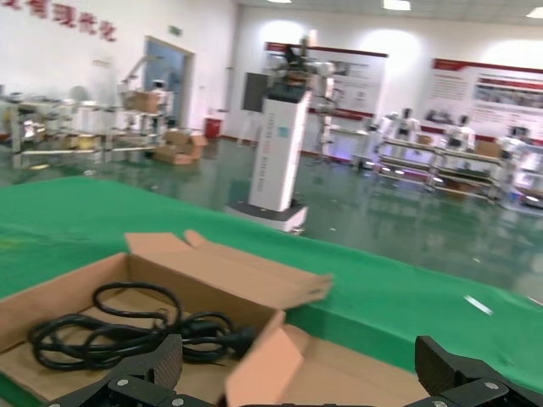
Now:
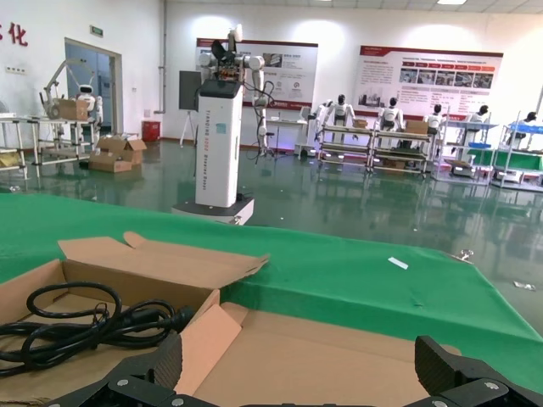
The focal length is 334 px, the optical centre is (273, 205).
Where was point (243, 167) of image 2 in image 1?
[300, 173]
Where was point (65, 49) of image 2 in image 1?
[145, 46]
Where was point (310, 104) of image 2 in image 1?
[372, 115]
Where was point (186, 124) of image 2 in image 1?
[246, 124]
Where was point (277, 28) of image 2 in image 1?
[347, 36]
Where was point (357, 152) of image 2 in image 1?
[418, 169]
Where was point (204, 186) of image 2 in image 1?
[259, 187]
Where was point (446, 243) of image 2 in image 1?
[508, 279]
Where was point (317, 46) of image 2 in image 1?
[388, 56]
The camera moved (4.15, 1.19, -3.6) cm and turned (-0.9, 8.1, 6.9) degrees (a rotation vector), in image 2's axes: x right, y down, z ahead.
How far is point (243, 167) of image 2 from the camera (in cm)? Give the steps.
Same point in image 1: (300, 173)
Lens distortion: small
Without the rotation = (300, 173) rotated by (0.9, -8.1, -6.9) degrees = (248, 168)
Parallax in x = 248 - 243 = 5 px, too small to triangulate
Estimated depth ≈ 539.1 cm
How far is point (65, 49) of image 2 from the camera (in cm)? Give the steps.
Same point in image 1: (145, 46)
Lens distortion: small
Without the rotation = (145, 46) rotated by (0.9, -8.1, -6.9) degrees = (66, 49)
Parallax in x = 66 - 65 = 1 px, too small to triangulate
Estimated depth ≈ 509.2 cm
